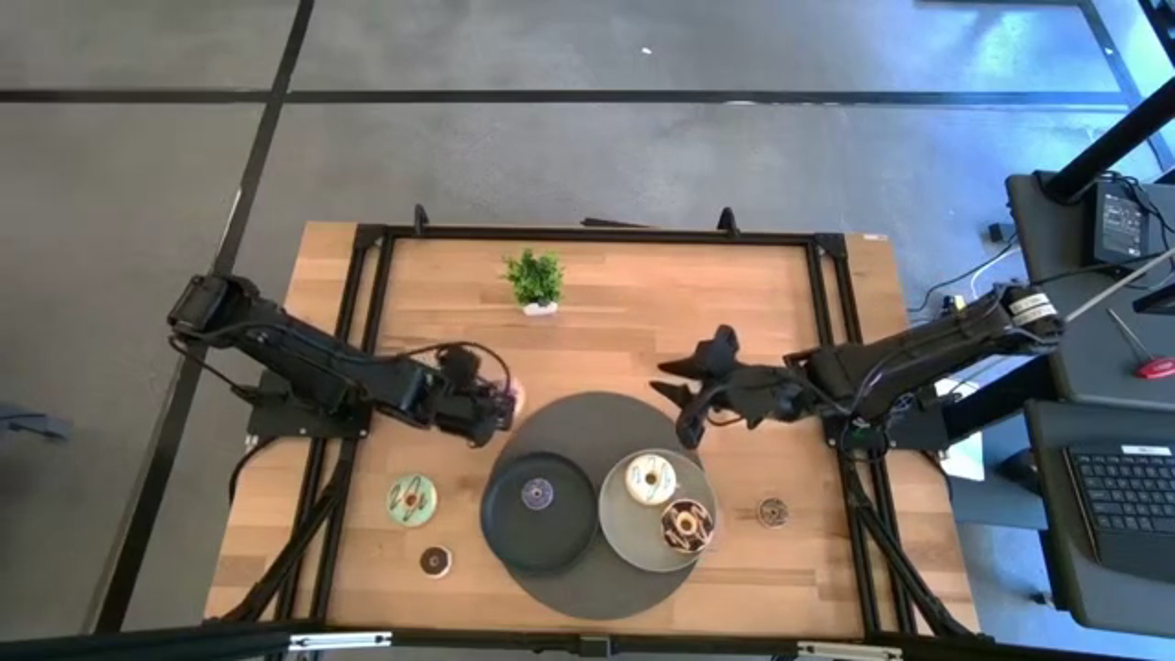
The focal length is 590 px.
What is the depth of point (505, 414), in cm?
89.3
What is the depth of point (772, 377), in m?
0.671
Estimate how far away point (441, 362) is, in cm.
90.8
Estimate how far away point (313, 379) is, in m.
0.883
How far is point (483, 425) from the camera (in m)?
0.812
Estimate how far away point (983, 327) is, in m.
0.668
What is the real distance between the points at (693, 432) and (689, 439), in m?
0.013
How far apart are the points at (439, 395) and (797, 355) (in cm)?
47.2
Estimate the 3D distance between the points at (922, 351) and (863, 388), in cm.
8.0
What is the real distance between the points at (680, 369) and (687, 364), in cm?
2.1
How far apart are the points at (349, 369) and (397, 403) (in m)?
0.072
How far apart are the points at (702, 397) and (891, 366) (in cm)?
23.4
